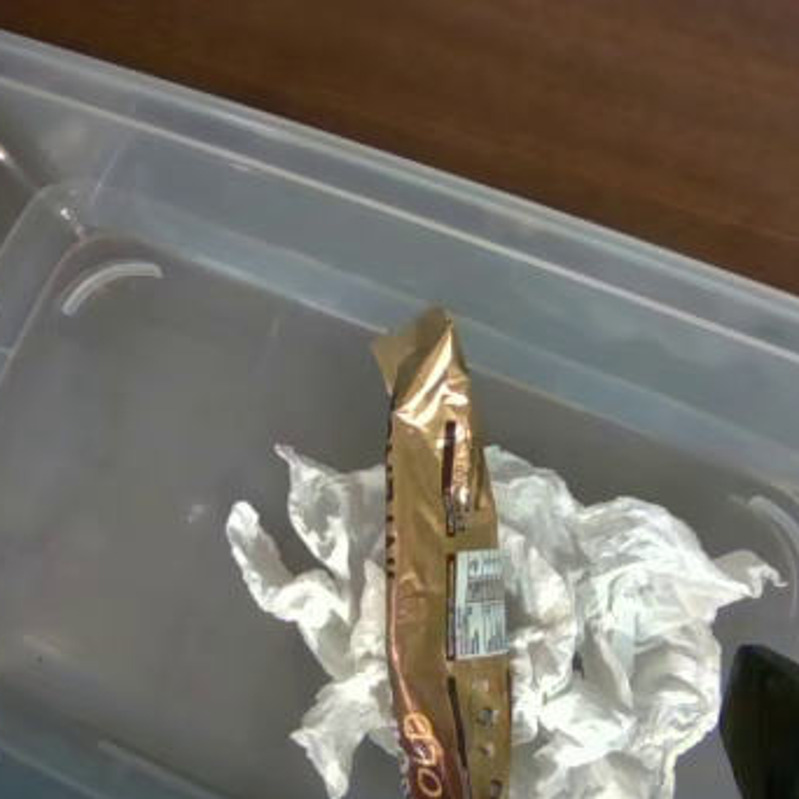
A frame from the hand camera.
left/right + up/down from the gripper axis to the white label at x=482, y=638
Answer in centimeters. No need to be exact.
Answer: right: 3 cm; down: 8 cm
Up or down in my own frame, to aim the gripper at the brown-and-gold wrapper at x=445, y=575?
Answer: down
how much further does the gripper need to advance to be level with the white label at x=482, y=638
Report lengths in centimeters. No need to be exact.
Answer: 9 cm
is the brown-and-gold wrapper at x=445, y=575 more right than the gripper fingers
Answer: yes
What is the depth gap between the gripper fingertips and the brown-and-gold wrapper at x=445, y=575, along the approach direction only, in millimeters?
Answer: 100 mm
